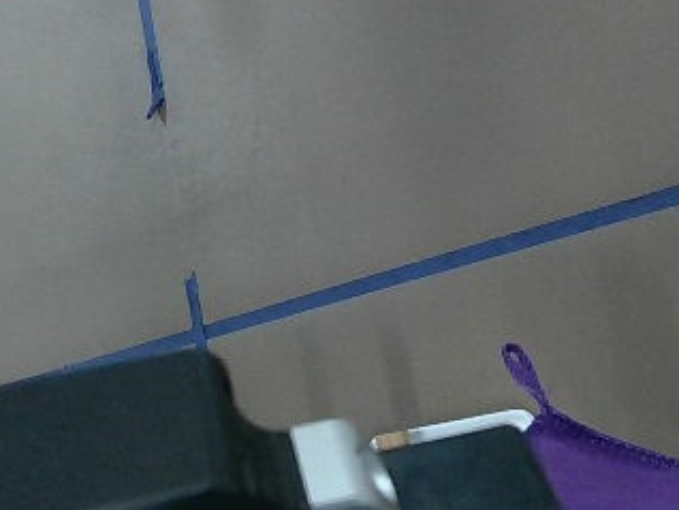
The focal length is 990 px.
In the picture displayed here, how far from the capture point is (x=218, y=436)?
5.39 inches

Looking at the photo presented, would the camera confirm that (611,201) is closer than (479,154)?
Yes

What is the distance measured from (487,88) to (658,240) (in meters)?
0.13

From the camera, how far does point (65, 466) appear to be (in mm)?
134

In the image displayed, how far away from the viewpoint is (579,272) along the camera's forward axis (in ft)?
1.67

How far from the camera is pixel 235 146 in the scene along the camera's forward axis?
655 millimetres

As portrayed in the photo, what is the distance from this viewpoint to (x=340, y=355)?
1.958ft

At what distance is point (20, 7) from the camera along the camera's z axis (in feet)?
2.60

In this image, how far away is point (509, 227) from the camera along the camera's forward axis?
0.54m

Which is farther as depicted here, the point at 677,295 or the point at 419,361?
the point at 419,361

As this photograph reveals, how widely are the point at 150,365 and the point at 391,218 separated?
440mm

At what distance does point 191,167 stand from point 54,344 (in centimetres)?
18.5

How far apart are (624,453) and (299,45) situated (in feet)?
1.35

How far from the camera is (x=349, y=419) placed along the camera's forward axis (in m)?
0.59

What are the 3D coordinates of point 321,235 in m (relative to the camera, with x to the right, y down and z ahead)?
(-0.011, -0.012, 0.610)

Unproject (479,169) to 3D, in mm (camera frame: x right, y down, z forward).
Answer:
(78, -47, 548)

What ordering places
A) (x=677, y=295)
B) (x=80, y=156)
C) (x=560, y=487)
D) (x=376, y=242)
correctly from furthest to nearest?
1. (x=80, y=156)
2. (x=376, y=242)
3. (x=677, y=295)
4. (x=560, y=487)

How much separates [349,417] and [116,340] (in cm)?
20.7

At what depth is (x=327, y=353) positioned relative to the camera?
60.2 centimetres

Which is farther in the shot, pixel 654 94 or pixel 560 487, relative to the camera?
pixel 654 94

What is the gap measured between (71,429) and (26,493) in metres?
0.01

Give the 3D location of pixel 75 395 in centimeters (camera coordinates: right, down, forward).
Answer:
(-3.7, 2.0, 14.2)

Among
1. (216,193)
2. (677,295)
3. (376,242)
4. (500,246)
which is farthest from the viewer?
(216,193)
